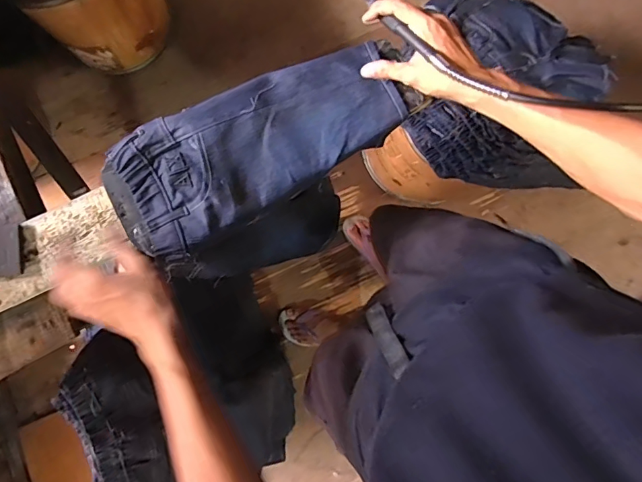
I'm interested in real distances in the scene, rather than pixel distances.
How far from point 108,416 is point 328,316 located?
2.476 ft

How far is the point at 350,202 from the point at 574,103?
1.073m

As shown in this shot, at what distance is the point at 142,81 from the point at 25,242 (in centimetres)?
109.2

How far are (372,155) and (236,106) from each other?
0.925 meters

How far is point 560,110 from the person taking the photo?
45.5 centimetres

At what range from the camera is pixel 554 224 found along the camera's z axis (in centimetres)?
162.7

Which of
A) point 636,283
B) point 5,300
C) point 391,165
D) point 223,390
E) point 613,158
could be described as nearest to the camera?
point 613,158

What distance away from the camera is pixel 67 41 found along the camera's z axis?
46.25 inches

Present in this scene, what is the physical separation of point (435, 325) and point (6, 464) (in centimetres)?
142.1

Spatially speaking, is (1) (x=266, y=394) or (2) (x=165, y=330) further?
(1) (x=266, y=394)

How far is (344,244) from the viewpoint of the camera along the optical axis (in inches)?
59.80

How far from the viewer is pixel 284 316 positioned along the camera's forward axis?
149.1cm

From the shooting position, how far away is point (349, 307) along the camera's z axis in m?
1.519

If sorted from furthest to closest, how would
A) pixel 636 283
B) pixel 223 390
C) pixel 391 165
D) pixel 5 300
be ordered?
pixel 636 283, pixel 391 165, pixel 223 390, pixel 5 300

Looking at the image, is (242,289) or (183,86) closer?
(242,289)

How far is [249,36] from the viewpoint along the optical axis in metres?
1.565

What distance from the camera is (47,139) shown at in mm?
786

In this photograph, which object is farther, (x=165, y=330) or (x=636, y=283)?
(x=636, y=283)

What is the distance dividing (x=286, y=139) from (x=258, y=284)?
3.190 feet

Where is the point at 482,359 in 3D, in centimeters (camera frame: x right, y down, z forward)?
(11.8, 8.6, 38.3)

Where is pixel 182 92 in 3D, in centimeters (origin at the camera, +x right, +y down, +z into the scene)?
(-49.9, -53.3, 152.4)

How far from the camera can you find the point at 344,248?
151.9 cm

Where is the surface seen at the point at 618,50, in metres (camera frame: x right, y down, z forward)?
(1.136, -0.753, 1.878)
